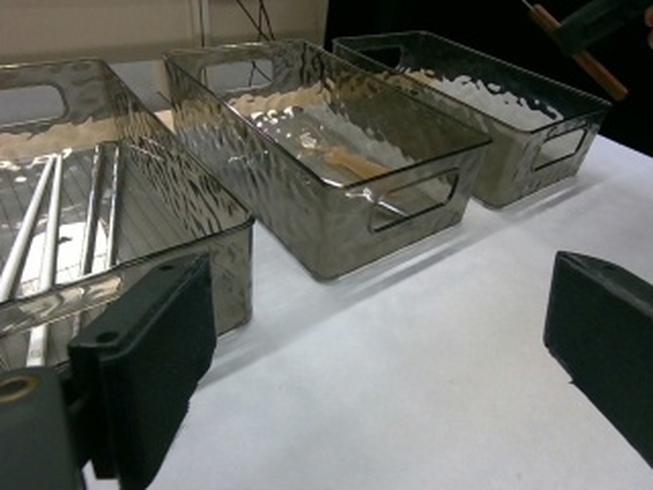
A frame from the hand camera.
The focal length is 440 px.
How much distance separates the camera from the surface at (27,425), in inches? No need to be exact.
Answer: 2 in.
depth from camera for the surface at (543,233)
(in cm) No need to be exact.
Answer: 37 cm.
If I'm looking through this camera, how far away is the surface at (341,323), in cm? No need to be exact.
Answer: 27 cm.
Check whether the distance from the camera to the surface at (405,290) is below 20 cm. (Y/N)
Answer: N.
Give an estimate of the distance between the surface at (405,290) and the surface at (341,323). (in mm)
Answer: 54 mm.
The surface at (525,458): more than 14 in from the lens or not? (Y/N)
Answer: N.
